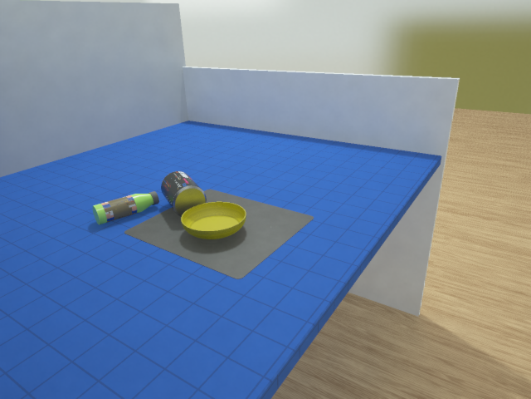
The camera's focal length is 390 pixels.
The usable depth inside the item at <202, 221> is 1.0 inches.
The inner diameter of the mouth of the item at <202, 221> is 4.9 inches.
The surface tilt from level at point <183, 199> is 90 deg.
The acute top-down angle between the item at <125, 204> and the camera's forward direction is 52 deg.
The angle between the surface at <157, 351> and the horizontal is 0 deg.
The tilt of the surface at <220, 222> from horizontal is 0 deg.
